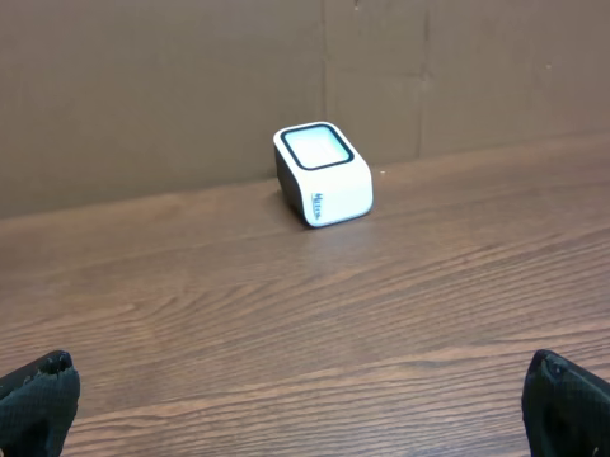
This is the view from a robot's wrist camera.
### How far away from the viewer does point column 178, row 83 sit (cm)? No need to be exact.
approximately 55 centimeters

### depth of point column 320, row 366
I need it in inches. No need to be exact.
approximately 12 inches

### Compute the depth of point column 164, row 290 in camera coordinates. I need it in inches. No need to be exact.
approximately 16 inches

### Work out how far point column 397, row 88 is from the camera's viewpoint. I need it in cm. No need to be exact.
approximately 61 centimeters

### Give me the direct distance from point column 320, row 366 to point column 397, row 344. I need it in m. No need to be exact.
approximately 0.06 meters

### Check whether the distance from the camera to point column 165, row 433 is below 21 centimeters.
nope

